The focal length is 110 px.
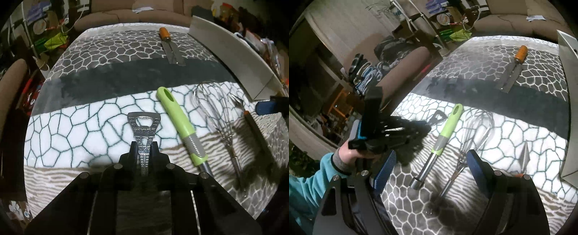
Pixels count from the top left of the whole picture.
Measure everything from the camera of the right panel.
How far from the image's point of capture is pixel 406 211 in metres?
0.166

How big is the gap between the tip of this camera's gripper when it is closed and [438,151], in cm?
8.3

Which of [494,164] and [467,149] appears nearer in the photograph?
[494,164]

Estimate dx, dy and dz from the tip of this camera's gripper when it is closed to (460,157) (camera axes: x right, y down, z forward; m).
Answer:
(0.051, 0.030, 0.058)

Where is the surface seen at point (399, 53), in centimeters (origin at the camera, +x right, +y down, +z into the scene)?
(-28.8, -60.7, 86.2)

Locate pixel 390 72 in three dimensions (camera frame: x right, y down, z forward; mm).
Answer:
(-333, -387, 809)

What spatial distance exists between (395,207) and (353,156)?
0.479 feet

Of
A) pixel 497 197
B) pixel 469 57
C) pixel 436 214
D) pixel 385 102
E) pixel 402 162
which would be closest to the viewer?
pixel 497 197

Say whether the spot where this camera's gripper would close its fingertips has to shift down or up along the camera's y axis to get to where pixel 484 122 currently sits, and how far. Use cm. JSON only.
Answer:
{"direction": "up", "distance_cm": 3.2}

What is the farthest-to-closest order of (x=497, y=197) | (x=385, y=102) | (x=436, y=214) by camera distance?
(x=385, y=102), (x=436, y=214), (x=497, y=197)

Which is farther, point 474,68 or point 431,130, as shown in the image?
point 474,68

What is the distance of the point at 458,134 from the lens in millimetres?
217

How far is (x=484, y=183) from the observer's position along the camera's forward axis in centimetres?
6.8

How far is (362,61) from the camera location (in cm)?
72.6

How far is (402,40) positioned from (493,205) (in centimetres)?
119.9

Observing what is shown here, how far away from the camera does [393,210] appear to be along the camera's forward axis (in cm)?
17.9

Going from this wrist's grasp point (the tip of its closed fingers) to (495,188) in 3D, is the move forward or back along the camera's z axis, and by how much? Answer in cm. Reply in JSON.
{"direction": "back", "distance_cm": 7.5}

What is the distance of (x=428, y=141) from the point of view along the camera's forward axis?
0.247m

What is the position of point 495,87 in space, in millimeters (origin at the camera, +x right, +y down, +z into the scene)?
(154, -76, 226)

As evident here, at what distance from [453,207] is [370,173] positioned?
0.145 meters

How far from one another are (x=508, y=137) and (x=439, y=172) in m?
0.139

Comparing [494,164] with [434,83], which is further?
[434,83]

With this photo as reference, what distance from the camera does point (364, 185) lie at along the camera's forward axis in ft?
0.198

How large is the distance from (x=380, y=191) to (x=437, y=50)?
1.100m

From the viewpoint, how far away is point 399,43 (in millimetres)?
834

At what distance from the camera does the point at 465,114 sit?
0.768 feet

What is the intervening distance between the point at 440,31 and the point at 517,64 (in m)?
1.629
